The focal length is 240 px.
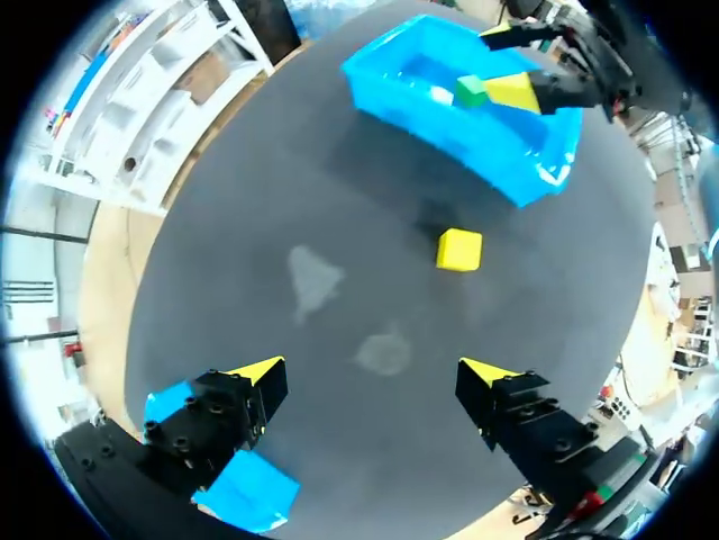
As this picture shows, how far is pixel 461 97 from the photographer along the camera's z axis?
20.5 centimetres

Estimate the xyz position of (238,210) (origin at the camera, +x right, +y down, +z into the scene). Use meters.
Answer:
(-0.152, -0.074, 0.236)

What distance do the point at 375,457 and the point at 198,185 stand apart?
0.412 metres

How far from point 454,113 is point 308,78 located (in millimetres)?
229

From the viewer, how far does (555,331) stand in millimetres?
207

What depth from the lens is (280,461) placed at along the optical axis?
8.69 inches

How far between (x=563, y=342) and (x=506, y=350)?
3.50 inches

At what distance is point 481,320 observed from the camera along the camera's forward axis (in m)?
0.214

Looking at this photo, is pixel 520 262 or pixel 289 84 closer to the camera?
pixel 520 262

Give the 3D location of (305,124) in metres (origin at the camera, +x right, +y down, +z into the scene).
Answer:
(-0.078, -0.181, 0.235)

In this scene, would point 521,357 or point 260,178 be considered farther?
point 260,178

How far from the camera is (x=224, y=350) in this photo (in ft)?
0.756

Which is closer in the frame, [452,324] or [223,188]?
[452,324]

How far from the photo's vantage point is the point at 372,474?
214mm

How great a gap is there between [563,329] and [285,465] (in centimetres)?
38.6

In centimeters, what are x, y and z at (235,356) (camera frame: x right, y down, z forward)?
(-15.5, 9.3, 22.9)

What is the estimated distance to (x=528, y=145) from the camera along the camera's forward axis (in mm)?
207

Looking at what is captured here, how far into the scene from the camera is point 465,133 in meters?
0.168

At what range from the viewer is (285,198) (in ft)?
0.762

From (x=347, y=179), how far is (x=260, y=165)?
0.111 m

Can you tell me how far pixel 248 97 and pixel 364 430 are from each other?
170.0 cm
